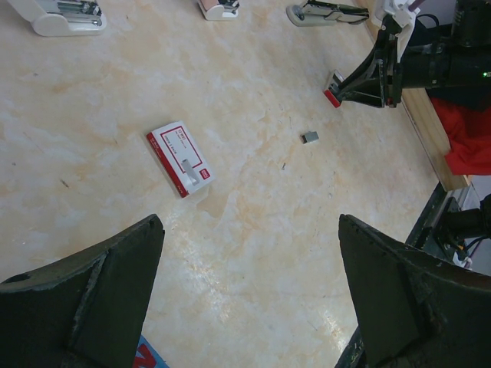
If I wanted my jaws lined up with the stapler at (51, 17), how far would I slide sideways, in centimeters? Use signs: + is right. -16.1
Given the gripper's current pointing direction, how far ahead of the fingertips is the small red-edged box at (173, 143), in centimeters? 13.2
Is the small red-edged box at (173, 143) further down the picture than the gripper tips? no
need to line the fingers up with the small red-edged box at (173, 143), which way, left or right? left
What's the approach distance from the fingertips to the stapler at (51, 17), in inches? 6.8
